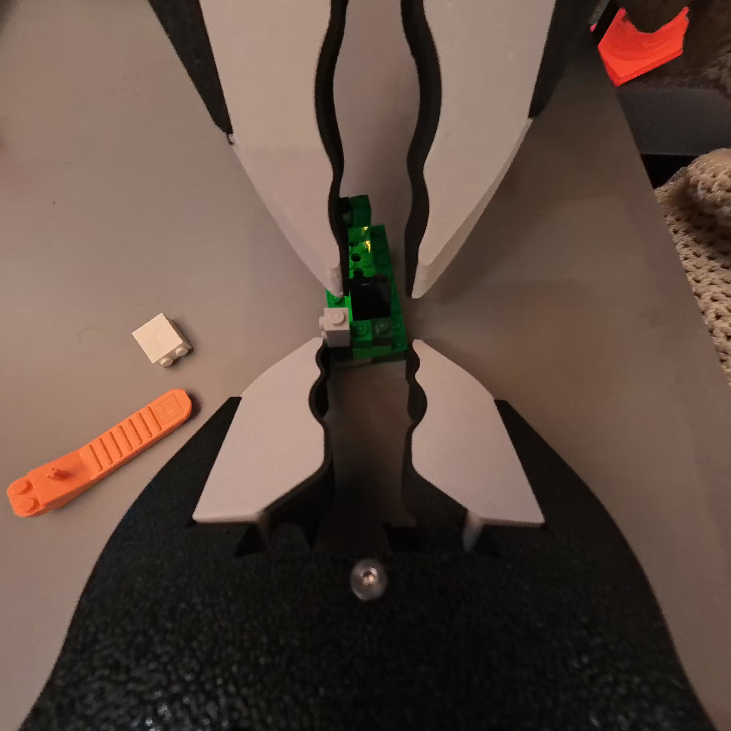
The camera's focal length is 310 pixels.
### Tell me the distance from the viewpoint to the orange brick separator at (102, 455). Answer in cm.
About 12.9 cm

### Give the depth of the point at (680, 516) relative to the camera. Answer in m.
About 0.125 m

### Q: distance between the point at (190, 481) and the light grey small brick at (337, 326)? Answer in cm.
About 5.7 cm

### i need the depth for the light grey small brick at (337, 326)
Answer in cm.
About 9.8 cm

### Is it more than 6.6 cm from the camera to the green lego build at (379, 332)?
Yep

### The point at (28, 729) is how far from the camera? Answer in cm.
About 3.9 cm

